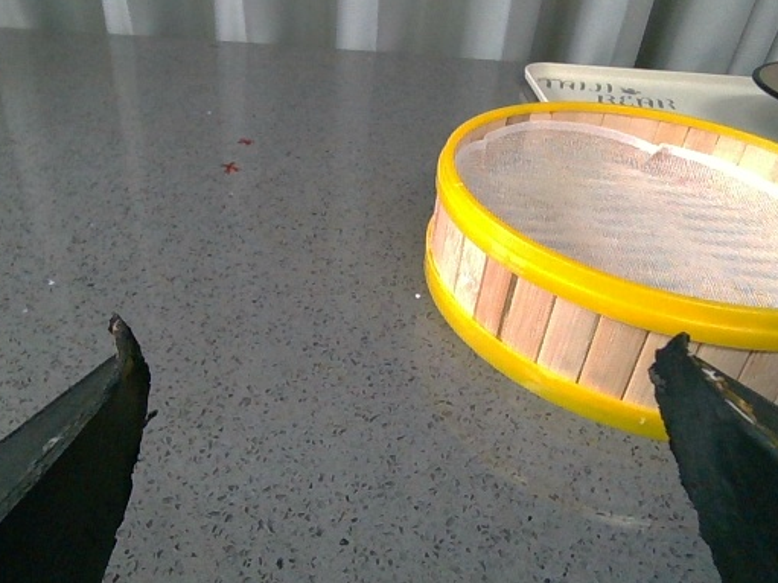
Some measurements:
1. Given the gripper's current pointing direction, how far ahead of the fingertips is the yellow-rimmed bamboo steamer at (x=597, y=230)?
I'd say 21.0 centimetres.
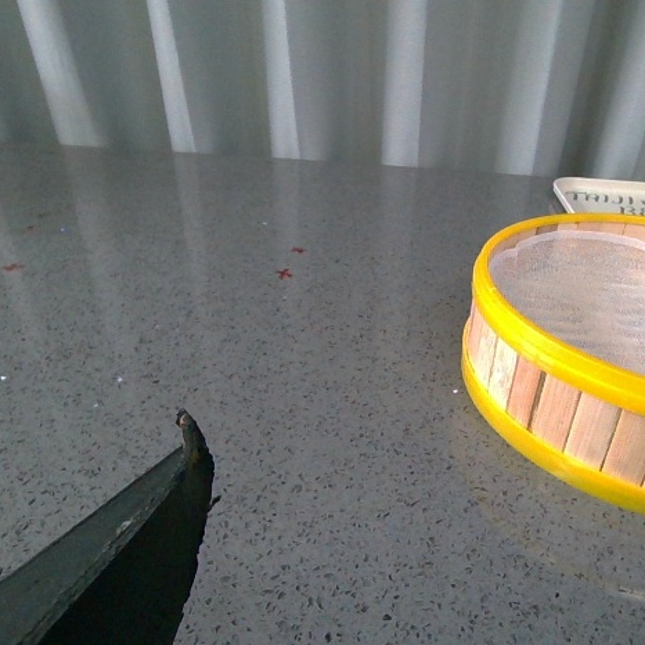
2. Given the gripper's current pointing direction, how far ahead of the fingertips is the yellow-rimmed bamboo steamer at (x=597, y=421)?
I'd say 11.1 centimetres.
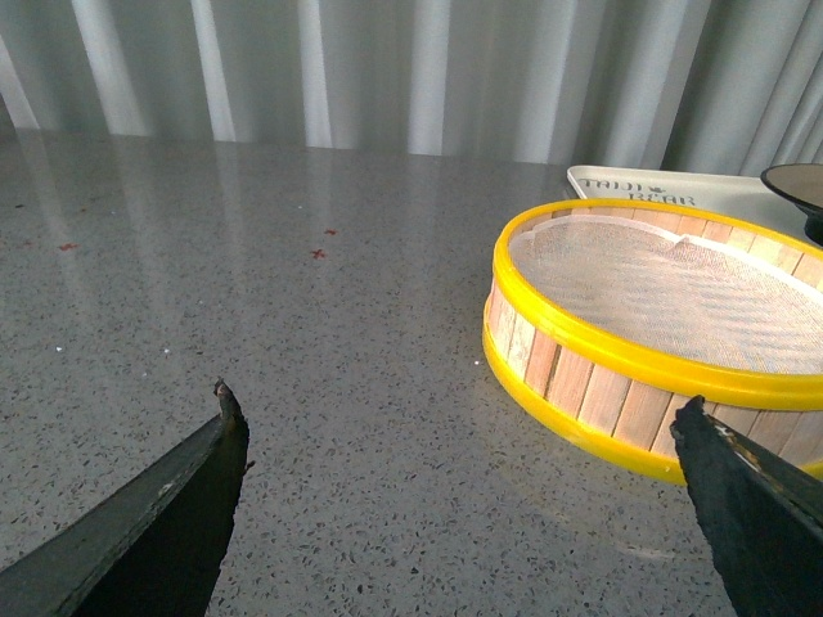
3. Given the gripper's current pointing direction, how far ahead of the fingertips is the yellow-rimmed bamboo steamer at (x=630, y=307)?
I'd say 20.9 centimetres.
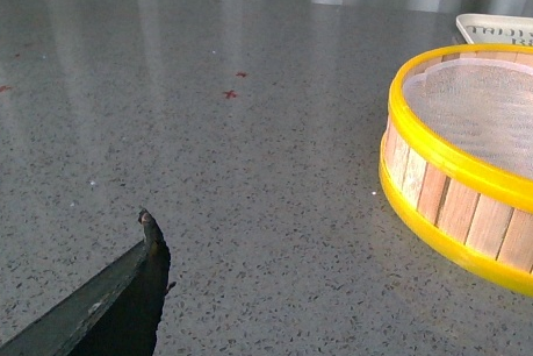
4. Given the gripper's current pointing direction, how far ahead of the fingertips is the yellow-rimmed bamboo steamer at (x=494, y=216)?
I'd say 11.1 centimetres.
